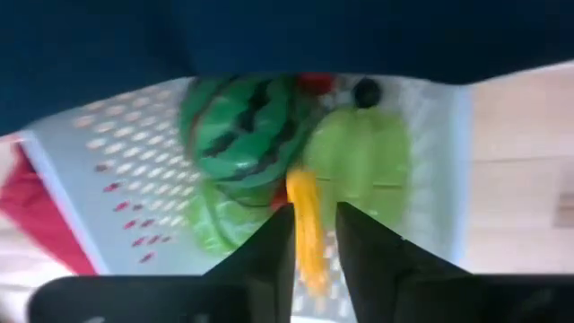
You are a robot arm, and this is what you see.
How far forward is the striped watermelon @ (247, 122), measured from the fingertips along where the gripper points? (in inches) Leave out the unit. 1.0
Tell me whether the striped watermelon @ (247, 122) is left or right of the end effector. left
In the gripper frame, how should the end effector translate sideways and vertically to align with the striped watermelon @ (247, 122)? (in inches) left 1.1, then up 1.1
